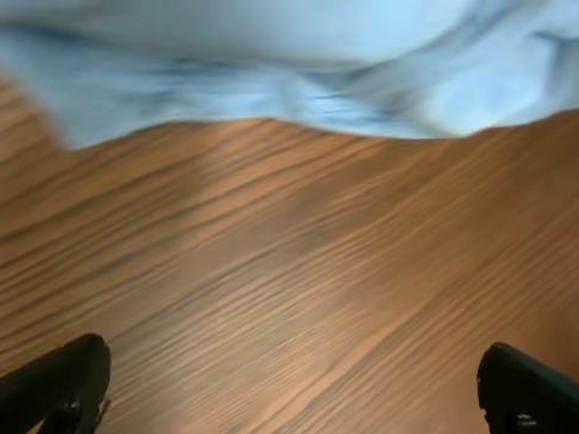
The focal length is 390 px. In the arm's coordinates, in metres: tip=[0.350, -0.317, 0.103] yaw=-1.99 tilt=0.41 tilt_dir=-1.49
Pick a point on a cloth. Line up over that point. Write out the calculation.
Cloth: pixel (100, 76)
Spot straight below the gripper: (215, 230)
Offset right in the picture ≈ -0.045 m
Offset up in the picture ≈ 0.071 m
Picture right, in the arm's axes = (cos(yaw), sin(yaw)) = (cos(-1.99), sin(-1.99)) = (-0.407, -0.913)
Picture up, in the arm's axes = (-sin(yaw), cos(yaw)) = (0.913, -0.407)
Move = offset right · picture right + offset up · picture up = -0.045 · (-0.407, -0.913) + 0.071 · (0.913, -0.407) = (0.083, 0.012) m
Target = tip + move = (0.350, -0.317) + (0.083, 0.012) = (0.433, -0.305) m
Length of the move = √(0.083² + 0.012²) = 0.084 m
Lined up to begin with (within 0.02 m)? 0.084 ≥ 0.02, so no
